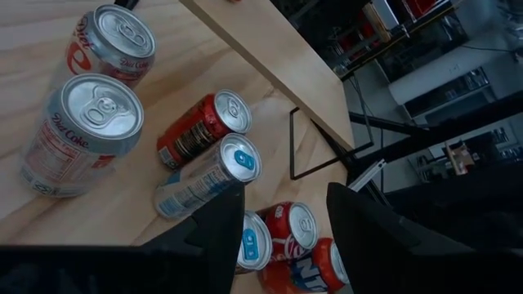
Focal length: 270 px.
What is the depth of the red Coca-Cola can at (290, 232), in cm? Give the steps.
Real span ≈ 6.4 cm
Opposite edges: (283, 202), (297, 257)
Span in the image = √((297 − 283)² + (257 − 202)²) = 57 px
Distance = focal length × real span / span in the image = 270 × 6.4 / 57 = 30.3 cm
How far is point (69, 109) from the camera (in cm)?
17.3
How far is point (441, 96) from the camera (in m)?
4.147
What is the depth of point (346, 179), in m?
0.765
